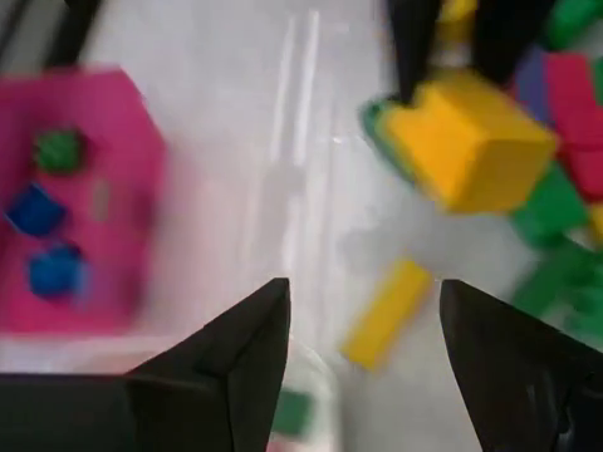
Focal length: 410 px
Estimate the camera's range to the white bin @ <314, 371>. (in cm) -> 25.9 cm
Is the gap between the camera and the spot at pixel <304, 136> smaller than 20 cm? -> no
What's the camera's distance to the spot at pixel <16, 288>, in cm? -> 31.3 cm
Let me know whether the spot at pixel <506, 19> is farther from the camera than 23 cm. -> no
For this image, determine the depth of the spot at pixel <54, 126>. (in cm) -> 34.3 cm
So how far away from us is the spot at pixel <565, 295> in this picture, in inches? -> 9.4 in
